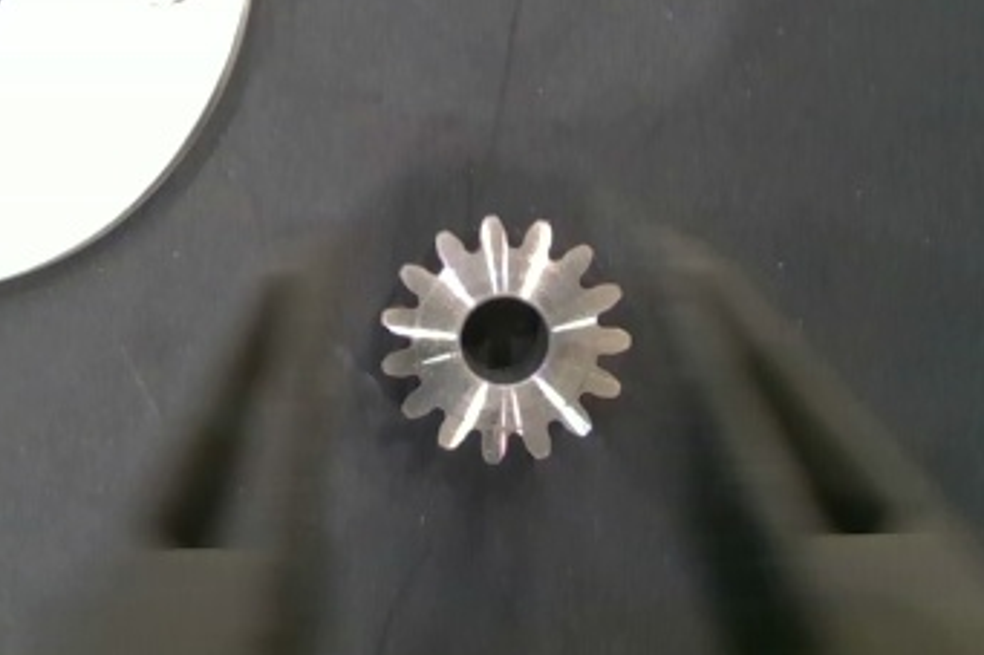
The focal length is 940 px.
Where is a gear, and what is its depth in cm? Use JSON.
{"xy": [500, 327], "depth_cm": 16.7}
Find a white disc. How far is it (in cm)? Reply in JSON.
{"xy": [7, 142], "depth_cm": 17.9}
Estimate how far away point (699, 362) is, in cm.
10.0
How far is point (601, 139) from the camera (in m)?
0.178
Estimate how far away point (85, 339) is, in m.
0.189
